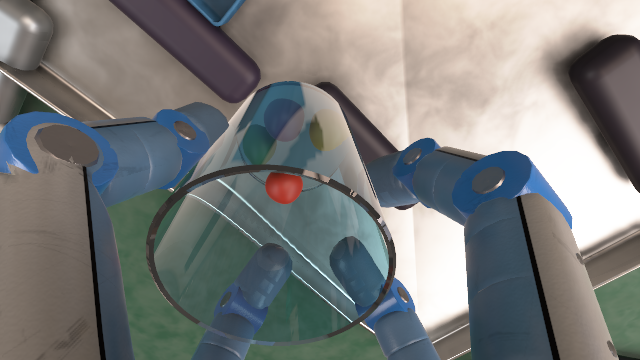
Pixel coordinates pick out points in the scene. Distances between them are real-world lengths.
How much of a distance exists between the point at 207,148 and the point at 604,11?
0.500 meters

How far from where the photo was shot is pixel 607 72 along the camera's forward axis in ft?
1.236

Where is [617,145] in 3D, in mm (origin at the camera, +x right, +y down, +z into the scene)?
(382, -44, 436)

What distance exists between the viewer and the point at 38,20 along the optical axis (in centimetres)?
37.1

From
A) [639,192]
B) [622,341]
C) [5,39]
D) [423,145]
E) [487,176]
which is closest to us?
[487,176]

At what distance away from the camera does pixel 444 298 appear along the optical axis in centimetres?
63.0

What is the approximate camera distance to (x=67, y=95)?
0.420 m

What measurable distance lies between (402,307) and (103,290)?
10.3cm

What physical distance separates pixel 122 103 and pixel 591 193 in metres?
0.684

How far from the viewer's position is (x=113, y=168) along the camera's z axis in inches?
2.55

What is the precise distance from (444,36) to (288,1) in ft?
0.615

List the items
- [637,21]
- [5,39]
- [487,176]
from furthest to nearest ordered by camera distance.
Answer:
[637,21]
[5,39]
[487,176]

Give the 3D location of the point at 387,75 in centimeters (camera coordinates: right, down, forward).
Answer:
(8.5, -13.1, 42.6)

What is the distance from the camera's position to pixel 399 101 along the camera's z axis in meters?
0.442

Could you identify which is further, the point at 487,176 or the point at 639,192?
the point at 639,192

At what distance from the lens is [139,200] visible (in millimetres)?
527

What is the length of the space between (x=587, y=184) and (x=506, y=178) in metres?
0.569

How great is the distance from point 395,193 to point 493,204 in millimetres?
46

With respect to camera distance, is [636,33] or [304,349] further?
[304,349]

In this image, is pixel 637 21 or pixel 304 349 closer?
pixel 637 21

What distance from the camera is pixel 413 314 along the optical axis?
0.414 feet

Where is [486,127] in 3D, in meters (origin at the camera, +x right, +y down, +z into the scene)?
(0.226, -0.071, 0.461)

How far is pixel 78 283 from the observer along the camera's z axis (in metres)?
0.046
